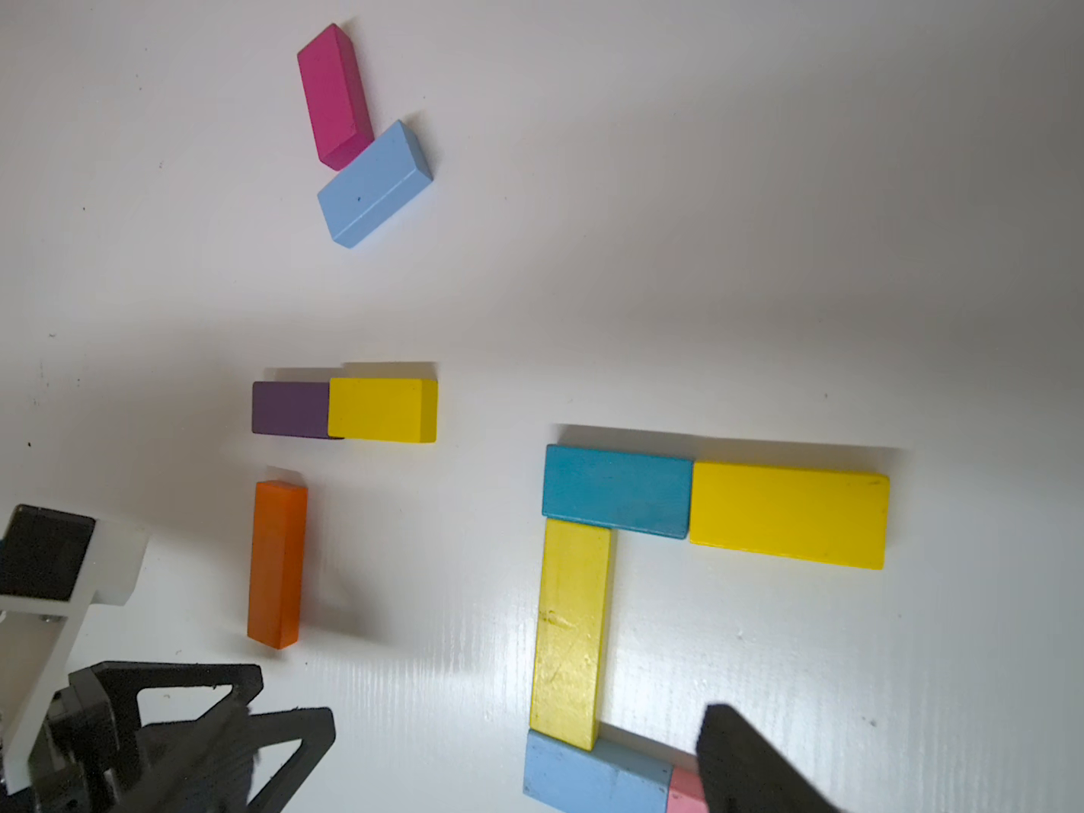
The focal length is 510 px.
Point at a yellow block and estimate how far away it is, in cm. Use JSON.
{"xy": [814, 516], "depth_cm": 17.7}
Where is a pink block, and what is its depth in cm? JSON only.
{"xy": [327, 59], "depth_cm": 27.2}
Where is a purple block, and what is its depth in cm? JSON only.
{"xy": [291, 404], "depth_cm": 28.9}
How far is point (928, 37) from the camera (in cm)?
17.3
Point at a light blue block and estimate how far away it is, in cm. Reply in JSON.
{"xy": [388, 173], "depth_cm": 25.5}
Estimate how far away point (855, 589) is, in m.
0.184
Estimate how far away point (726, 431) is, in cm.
20.1
